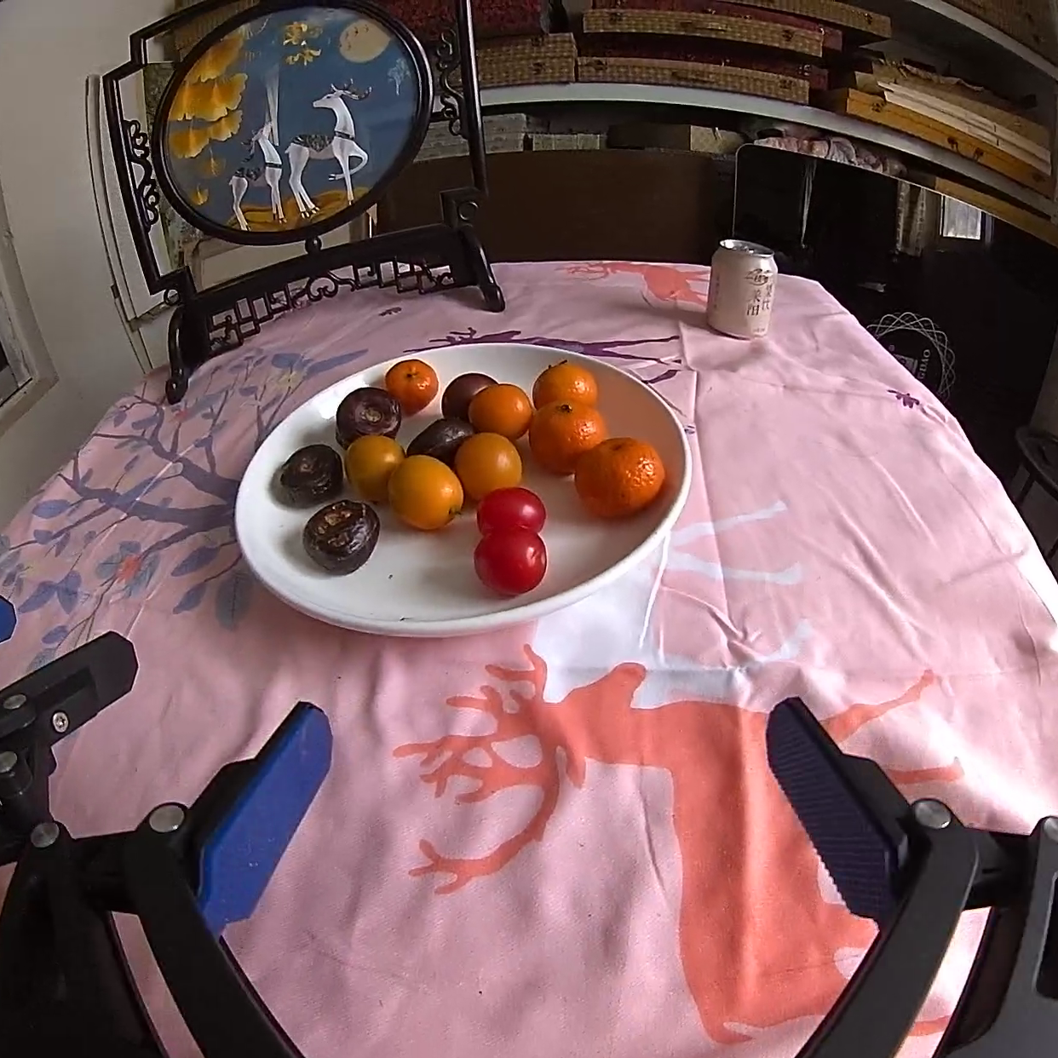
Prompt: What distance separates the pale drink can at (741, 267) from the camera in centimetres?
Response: 40.8

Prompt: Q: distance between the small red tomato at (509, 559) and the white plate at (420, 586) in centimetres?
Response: 5.1

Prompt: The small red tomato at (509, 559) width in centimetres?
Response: 3.2

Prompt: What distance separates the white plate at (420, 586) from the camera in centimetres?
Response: 24.8

